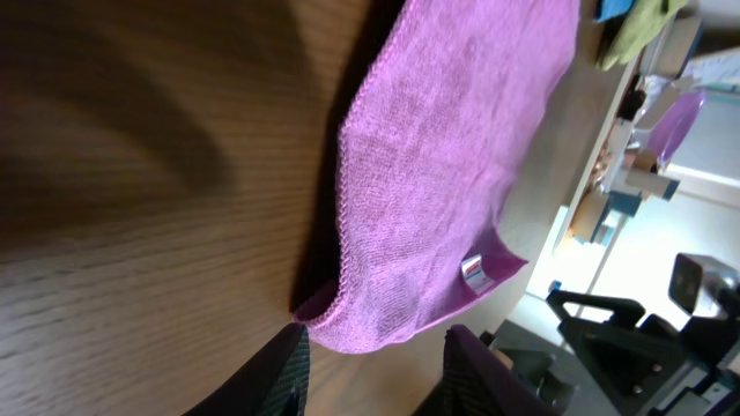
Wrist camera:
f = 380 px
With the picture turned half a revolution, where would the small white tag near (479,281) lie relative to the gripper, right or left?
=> left
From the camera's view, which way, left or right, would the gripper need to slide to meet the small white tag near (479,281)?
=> right
